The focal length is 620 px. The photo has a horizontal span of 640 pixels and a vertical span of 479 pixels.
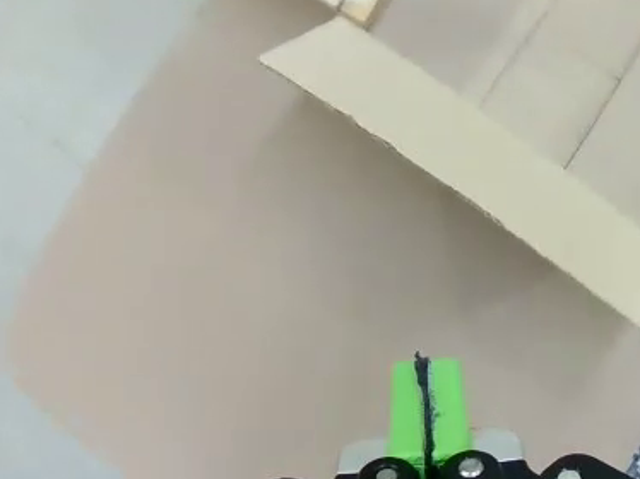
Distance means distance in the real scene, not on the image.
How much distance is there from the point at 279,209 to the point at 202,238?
7.7cm

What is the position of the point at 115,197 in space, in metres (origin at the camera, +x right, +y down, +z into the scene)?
(-0.198, -0.039, 0.579)

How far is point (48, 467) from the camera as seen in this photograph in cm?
147.2

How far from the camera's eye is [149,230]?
574 mm

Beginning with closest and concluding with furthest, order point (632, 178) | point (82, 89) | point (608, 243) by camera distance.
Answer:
1. point (608, 243)
2. point (632, 178)
3. point (82, 89)

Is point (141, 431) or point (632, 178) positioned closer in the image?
point (632, 178)

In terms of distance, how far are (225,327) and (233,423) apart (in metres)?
0.093

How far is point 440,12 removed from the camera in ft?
1.754

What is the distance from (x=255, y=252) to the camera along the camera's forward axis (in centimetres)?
56.1

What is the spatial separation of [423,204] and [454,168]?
0.624ft

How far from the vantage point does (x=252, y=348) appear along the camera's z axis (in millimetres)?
564

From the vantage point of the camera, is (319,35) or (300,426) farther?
(300,426)

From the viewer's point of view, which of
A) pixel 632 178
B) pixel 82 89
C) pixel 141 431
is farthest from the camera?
pixel 82 89

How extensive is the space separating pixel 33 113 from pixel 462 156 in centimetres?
142.2

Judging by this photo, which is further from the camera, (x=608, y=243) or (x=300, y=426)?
(x=300, y=426)

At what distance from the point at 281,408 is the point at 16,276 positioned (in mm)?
1193

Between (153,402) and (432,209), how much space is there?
324 mm

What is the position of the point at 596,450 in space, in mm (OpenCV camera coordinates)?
(259, 204, 527)

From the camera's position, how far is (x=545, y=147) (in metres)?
0.524

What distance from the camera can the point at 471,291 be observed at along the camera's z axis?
1.763ft

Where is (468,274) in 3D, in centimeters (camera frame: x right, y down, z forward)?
(13.0, 3.1, 53.7)

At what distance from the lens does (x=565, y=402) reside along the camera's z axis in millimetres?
529

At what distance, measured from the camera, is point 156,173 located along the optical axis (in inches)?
22.52
